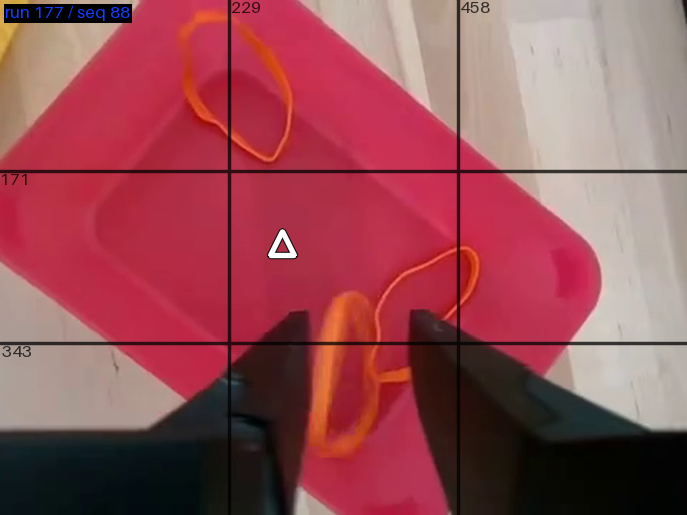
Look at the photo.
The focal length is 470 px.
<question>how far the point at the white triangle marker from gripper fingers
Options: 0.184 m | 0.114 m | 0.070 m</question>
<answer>0.114 m</answer>
